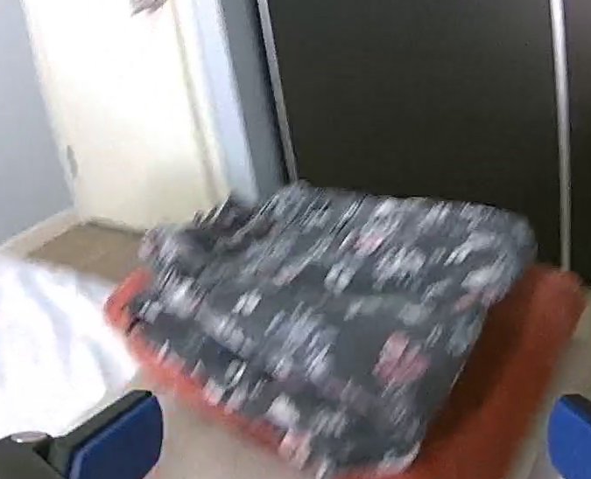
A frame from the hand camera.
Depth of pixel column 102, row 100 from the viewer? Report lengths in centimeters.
approx. 215 centimeters
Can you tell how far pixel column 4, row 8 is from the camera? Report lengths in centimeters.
approx. 214 centimeters
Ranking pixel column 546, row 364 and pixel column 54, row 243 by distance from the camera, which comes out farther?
pixel column 54, row 243
